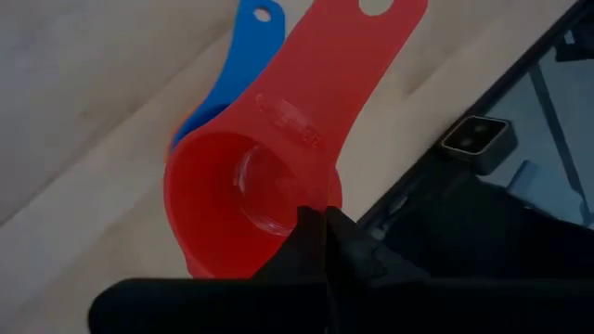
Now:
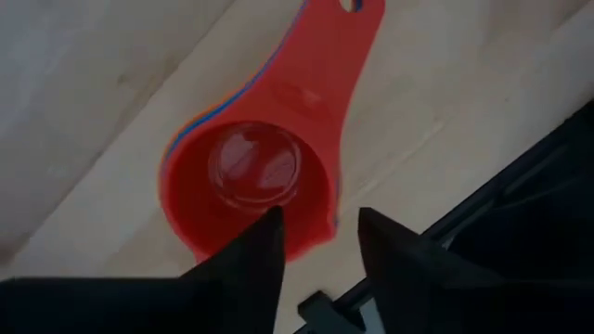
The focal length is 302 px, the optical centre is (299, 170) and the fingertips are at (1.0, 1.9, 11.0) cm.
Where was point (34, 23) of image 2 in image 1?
[10, 63]
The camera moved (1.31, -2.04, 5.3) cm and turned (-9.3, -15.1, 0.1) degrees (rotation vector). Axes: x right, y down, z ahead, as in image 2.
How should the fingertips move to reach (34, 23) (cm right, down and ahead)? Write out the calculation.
Same point in image 1: (10, 63)
Lens distortion: small
Without the rotation = (10, 63) rotated by (9.3, 15.1, -0.1) degrees = (121, 31)
Shift in x = 121 - 34 = 87 px
Pixels from centre = 121 - 299 = -178 px
Depth = (focal length * move right - pixels from centre * move ahead) / shift = (302 * 1.31 - (-178) * 5.3) / 87 = (395.62 - (-943.4)) / 87 = 1339.02 / 87 = 15.4 cm
Right of the camera ≈ -13.7 cm
Down from the camera ≈ -7.6 cm
From the fingertips = (right, down, depth) - fingertips = (-13.7, -7.6, 15.4) - (1.0, 1.9, 11.0) = (-14.7, -9.5, 4.4) cm
Is that point where the fingertips would close? no
